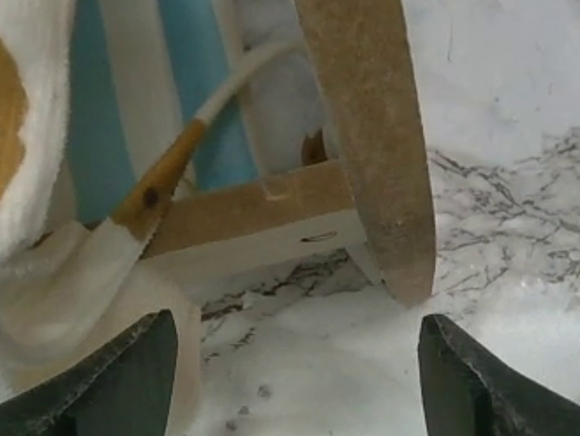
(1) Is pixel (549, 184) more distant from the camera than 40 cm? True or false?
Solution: false
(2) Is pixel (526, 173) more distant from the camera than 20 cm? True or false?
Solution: true
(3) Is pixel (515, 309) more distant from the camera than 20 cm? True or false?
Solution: true
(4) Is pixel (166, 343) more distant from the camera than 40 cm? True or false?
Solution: false
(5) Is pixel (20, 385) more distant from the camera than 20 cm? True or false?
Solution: false
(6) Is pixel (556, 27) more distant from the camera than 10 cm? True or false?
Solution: true
